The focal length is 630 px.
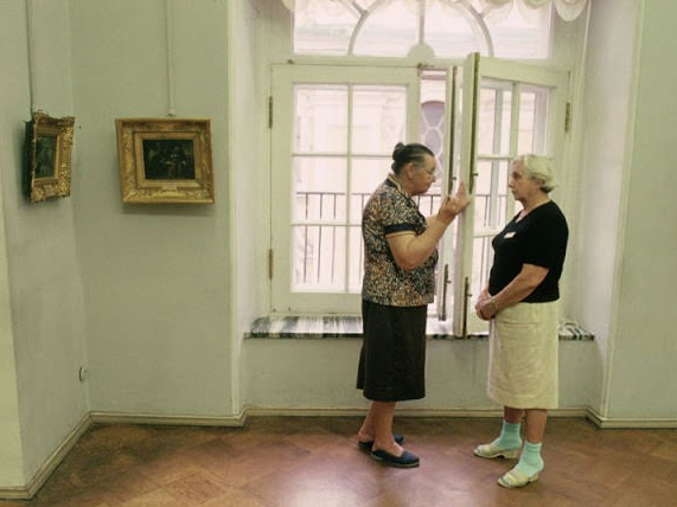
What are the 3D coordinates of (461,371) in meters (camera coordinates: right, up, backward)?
(0.68, -0.65, -3.52)

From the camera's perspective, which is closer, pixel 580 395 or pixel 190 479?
pixel 190 479

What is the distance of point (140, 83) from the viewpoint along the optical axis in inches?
121

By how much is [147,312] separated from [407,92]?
72.2 inches

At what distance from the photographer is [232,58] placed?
3039 mm

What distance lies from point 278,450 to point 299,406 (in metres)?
0.42

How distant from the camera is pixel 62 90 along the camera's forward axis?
9.68ft

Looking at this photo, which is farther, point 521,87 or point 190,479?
point 521,87

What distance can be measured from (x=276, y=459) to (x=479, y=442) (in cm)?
104

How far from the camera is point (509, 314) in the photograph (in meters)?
2.78

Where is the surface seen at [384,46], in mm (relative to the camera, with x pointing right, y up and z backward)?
(258, 1157, -3546)

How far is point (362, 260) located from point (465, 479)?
4.46 feet

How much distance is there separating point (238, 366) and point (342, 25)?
1.95 meters

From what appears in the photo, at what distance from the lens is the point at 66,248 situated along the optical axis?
3056mm

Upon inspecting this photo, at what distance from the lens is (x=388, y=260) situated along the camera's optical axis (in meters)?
2.84

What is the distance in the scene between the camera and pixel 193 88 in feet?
10.0

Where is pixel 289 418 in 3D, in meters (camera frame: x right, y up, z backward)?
(-0.27, -0.91, -3.50)

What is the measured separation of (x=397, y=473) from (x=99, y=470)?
54.1 inches

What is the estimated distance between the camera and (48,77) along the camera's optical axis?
2.80 m

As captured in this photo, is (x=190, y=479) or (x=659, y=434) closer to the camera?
(x=190, y=479)

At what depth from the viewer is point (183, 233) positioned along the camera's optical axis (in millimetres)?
3177
